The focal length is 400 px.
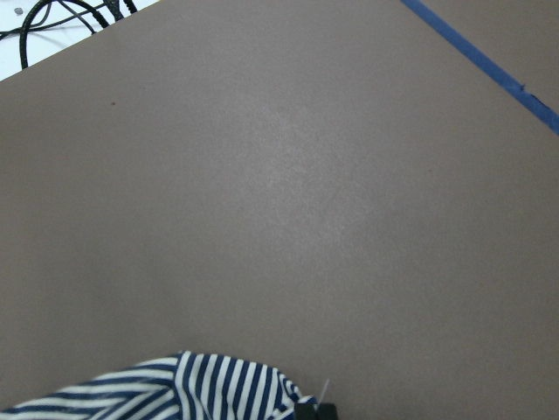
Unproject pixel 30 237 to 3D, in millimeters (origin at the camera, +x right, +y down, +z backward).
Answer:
(-147, 17, -236)

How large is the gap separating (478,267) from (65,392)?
0.674 ft

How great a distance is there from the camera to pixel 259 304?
0.658 ft

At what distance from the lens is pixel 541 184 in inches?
8.35

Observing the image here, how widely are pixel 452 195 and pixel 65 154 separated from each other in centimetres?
23.8

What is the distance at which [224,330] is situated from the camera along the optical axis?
0.197 metres

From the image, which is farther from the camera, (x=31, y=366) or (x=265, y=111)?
(x=265, y=111)

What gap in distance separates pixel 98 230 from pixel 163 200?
0.041 m

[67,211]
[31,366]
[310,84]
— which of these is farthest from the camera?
[310,84]

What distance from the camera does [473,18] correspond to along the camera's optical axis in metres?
0.270

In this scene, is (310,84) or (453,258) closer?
(453,258)

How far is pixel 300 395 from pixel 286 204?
0.098 m

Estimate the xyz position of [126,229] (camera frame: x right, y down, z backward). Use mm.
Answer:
(-88, 12, -231)

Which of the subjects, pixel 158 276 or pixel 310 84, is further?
pixel 310 84

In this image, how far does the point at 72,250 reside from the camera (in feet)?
0.750

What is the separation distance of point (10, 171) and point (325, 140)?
20.4 centimetres

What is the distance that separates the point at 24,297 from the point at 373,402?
0.617 ft

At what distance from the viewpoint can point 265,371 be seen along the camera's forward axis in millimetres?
181

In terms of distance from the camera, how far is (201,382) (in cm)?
18.0

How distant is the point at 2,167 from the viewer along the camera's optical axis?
10.39 inches

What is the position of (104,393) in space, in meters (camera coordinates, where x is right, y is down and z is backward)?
(-0.081, 0.085, -0.185)

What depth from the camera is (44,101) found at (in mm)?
286

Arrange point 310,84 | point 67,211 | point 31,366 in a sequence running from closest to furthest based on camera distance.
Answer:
1. point 31,366
2. point 67,211
3. point 310,84
